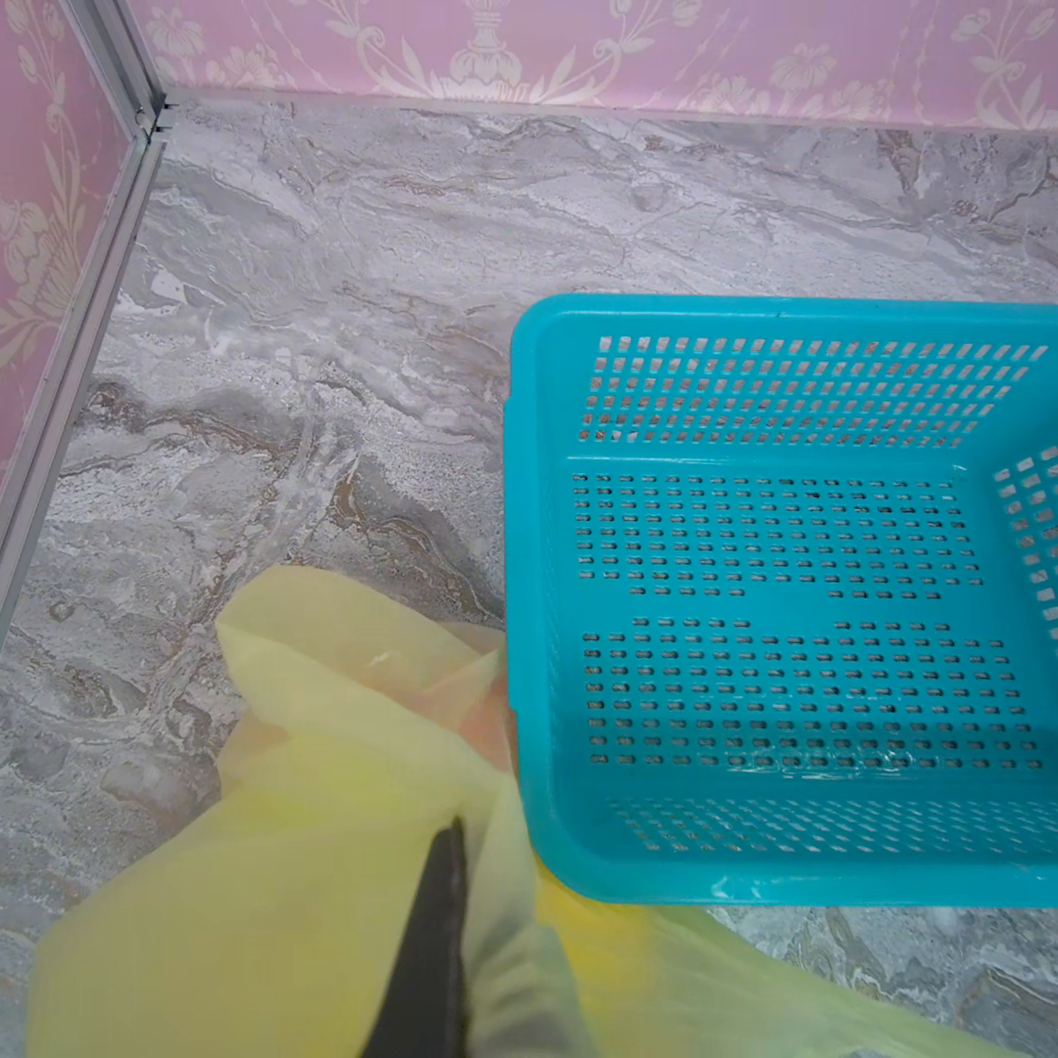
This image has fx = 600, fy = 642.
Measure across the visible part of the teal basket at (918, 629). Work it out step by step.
Actual size ≈ 26.9 cm
Opposite edges: (911, 904), (915, 303)
Size in the image = √((915 - 911)² + (904 - 303)²) = 601 px
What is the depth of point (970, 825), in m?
0.268
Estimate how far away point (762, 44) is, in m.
0.508
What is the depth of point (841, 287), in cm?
46.1
